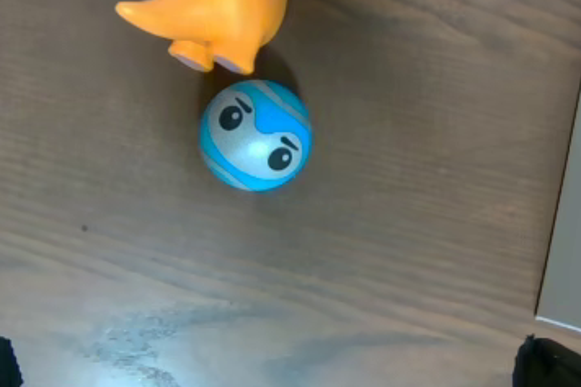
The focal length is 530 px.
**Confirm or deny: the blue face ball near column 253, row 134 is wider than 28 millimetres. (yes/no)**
yes

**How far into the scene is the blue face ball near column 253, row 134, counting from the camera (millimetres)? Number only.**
254

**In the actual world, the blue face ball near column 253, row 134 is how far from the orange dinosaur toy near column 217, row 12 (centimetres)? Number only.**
6.4

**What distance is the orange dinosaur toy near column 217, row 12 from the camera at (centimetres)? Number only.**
26.0

